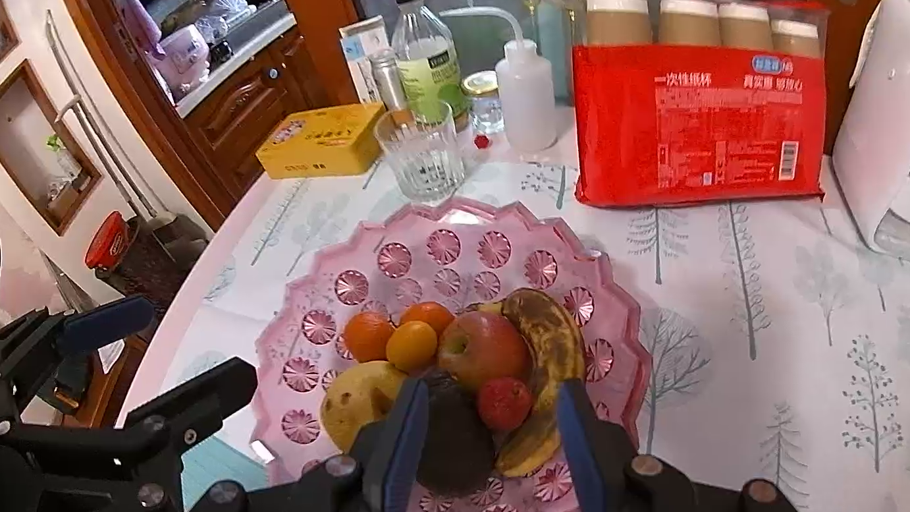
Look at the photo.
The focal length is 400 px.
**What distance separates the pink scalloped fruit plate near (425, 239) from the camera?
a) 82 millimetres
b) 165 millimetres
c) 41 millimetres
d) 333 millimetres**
d)

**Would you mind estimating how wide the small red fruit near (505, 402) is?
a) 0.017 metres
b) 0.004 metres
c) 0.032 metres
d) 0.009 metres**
c)

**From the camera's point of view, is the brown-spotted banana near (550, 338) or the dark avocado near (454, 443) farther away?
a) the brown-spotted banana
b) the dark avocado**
a)

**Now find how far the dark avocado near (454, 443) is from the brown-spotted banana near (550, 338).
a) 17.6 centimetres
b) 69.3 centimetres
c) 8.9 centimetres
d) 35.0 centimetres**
c)

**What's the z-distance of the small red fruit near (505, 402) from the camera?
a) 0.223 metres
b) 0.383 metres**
a)

